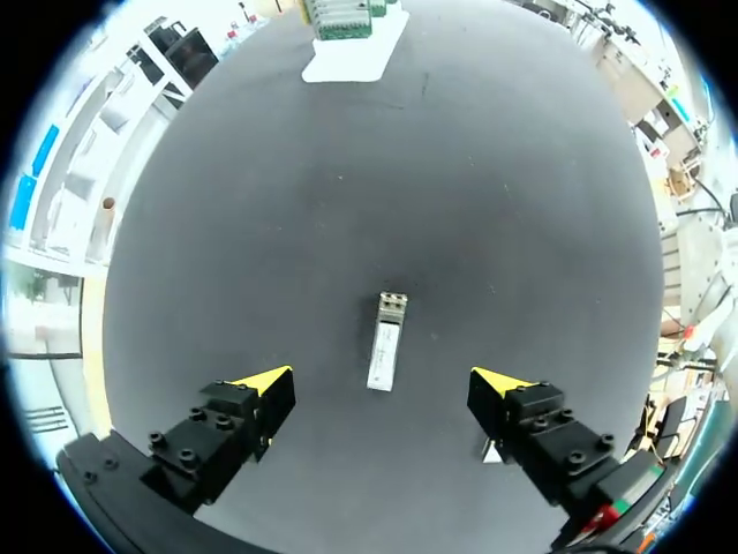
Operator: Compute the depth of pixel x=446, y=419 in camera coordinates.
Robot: About 12.9 cm.
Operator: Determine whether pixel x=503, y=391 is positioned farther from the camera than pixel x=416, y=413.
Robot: No.
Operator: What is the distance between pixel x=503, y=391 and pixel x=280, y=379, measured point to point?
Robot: About 9.1 cm.
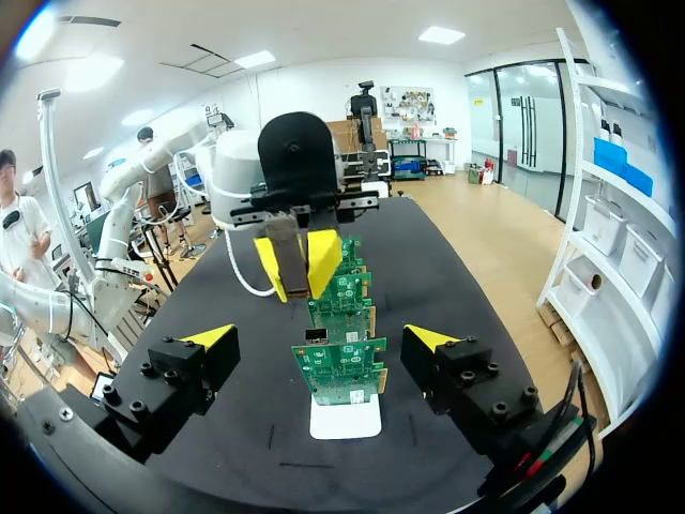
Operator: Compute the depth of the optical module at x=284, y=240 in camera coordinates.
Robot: About 10.4 cm.
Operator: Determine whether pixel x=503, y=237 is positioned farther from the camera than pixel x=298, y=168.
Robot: Yes.
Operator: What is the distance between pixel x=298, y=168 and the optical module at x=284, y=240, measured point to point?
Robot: About 11.2 cm.
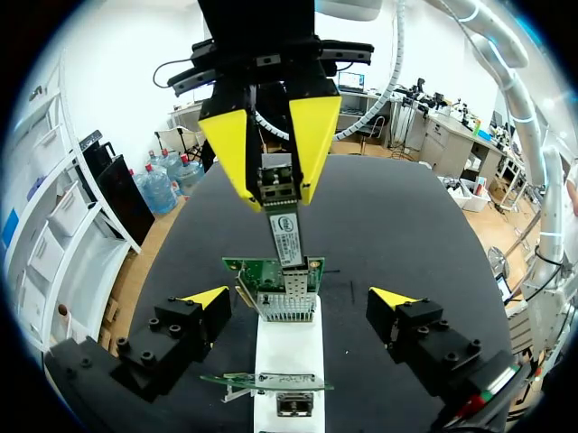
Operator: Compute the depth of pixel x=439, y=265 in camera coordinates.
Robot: About 26.3 cm.
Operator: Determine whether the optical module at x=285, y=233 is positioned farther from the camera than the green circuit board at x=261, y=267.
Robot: No.
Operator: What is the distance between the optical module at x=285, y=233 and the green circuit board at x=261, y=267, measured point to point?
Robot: About 3.9 cm.
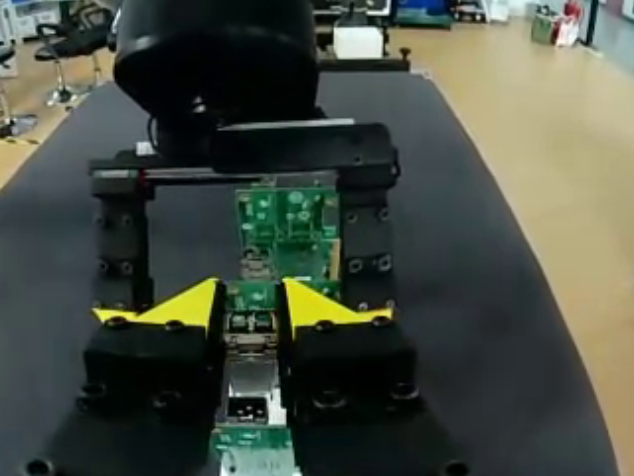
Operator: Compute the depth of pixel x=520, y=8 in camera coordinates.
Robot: About 375.5 cm.
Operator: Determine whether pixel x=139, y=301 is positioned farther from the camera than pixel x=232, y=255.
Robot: No.
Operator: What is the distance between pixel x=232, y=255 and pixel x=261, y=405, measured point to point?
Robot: About 28.1 cm.
